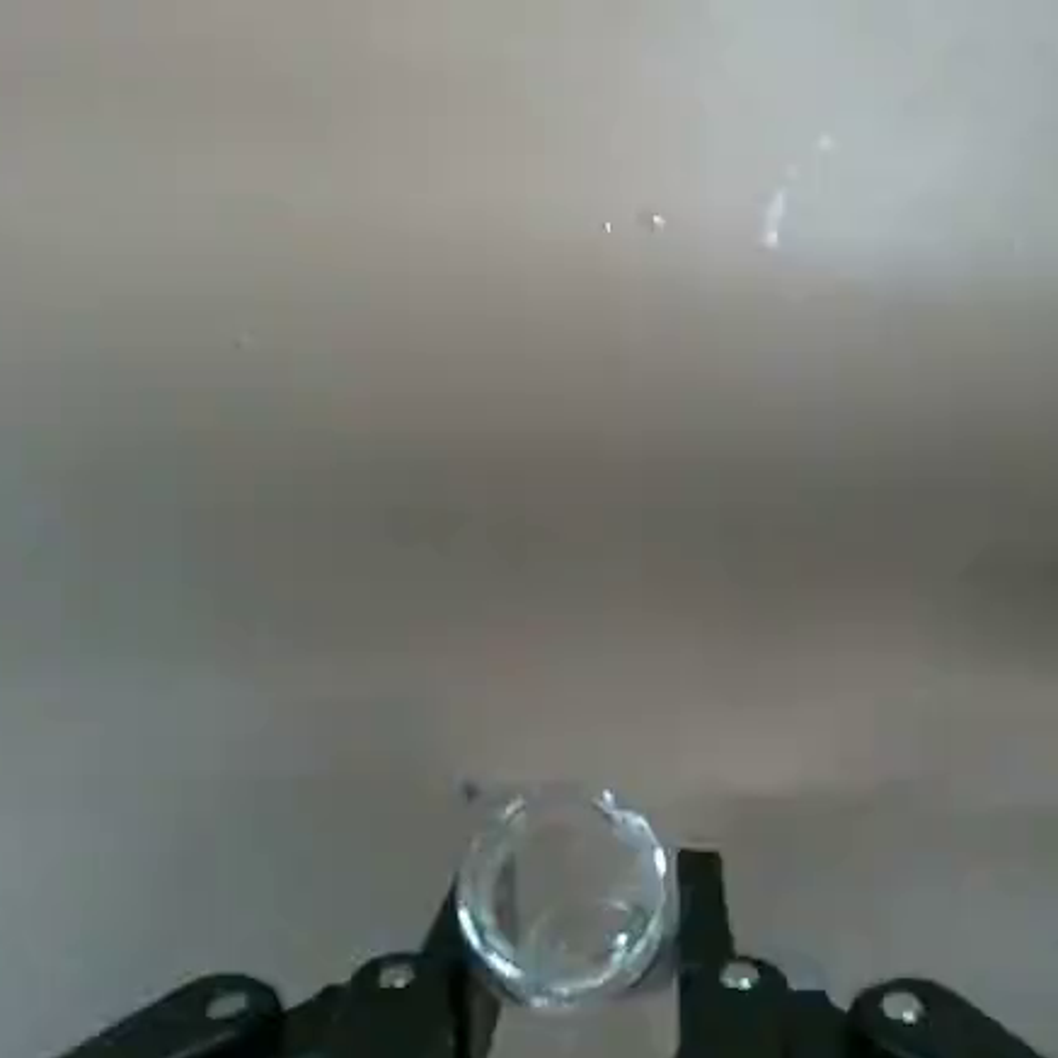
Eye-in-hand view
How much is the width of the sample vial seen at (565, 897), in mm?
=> 31 mm.
